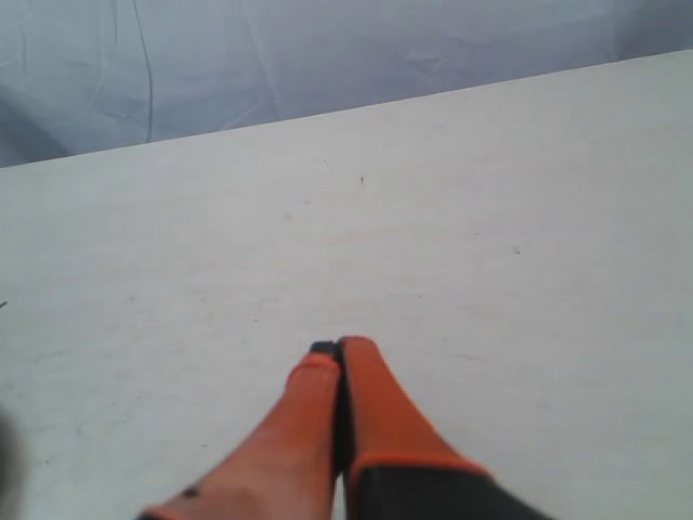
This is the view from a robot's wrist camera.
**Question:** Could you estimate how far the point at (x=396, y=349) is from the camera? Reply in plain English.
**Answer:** Measured from the camera, the point at (x=396, y=349) is 33.7 cm away.

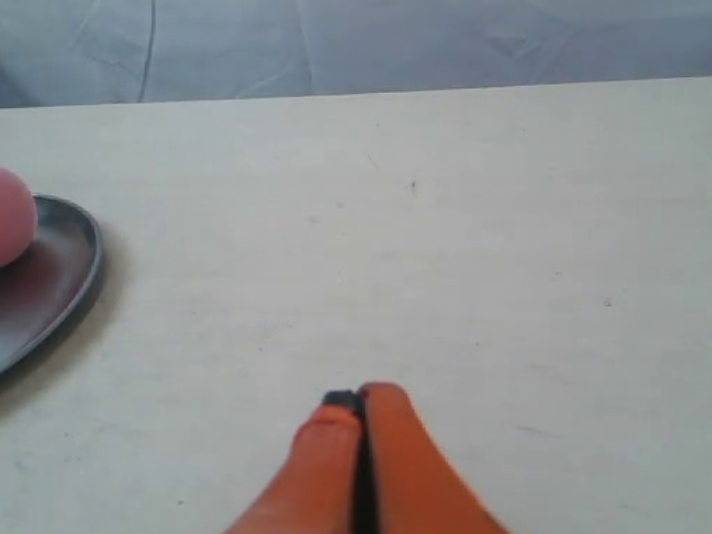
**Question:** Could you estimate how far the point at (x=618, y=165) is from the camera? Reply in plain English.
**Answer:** Measured from the camera, the point at (x=618, y=165) is 49.6 cm away.

